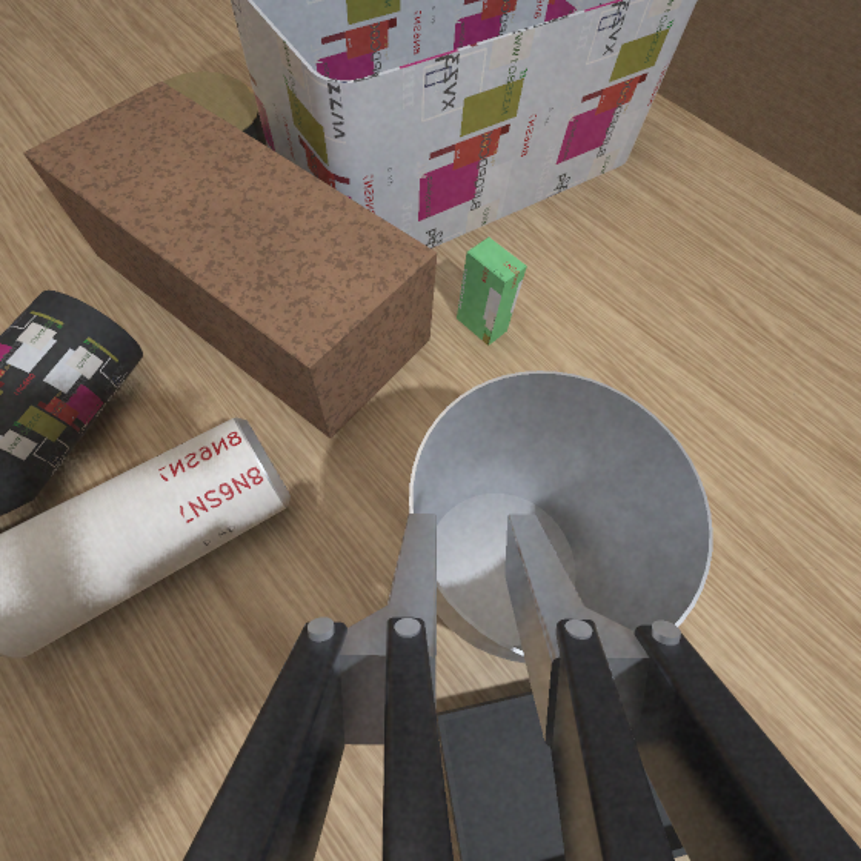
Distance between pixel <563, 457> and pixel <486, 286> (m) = 0.115
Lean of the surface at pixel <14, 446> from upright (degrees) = 33
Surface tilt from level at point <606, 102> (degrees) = 90
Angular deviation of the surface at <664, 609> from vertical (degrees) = 1
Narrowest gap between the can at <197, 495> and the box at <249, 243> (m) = 0.028
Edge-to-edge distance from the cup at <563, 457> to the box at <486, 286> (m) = 0.094
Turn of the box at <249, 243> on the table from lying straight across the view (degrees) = 38
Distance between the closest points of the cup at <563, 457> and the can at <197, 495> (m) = 0.068
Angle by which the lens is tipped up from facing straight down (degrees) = 26
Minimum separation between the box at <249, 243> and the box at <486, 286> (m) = 0.026
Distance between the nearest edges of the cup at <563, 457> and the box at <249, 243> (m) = 0.071
